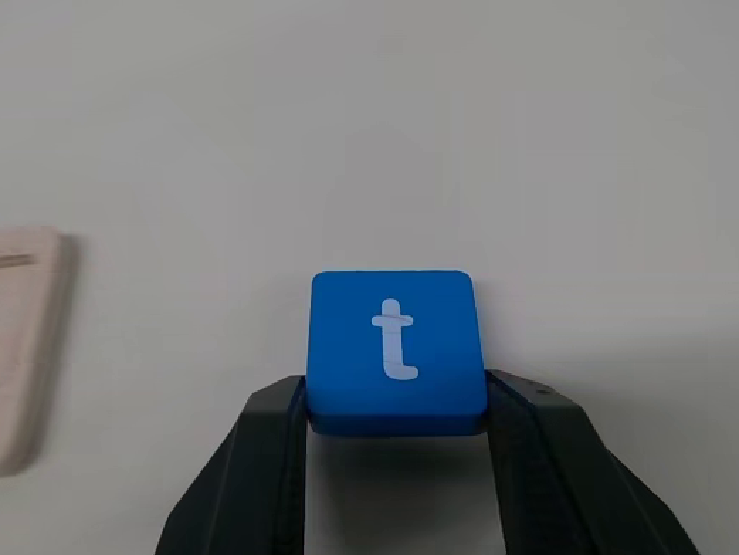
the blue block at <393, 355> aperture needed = 3.0 cm
